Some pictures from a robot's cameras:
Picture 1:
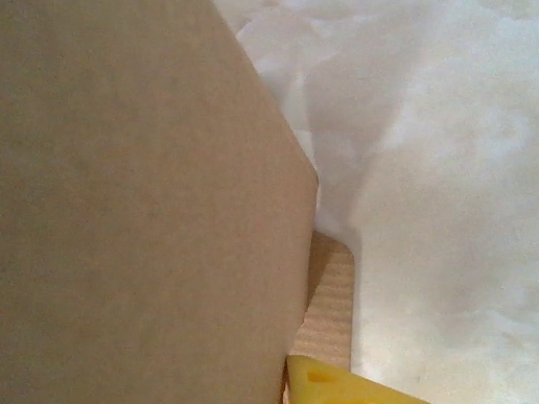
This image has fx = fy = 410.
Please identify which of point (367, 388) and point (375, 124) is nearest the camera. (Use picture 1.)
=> point (367, 388)
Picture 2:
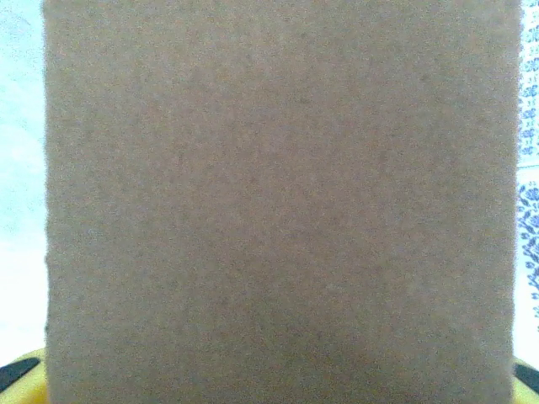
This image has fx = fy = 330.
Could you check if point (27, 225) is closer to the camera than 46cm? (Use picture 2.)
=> yes
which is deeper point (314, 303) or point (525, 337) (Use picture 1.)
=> point (314, 303)
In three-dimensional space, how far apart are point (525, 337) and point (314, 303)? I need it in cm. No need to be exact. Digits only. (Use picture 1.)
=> 7
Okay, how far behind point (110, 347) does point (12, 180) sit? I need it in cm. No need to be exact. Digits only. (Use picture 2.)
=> 17
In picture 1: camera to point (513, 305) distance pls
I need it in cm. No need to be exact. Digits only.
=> 12
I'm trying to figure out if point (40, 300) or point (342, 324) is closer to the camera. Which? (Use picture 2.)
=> point (342, 324)
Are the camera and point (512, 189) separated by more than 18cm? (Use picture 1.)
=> no
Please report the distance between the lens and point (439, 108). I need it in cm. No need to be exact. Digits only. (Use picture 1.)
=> 13
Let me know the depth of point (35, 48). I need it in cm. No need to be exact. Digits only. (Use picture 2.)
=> 24
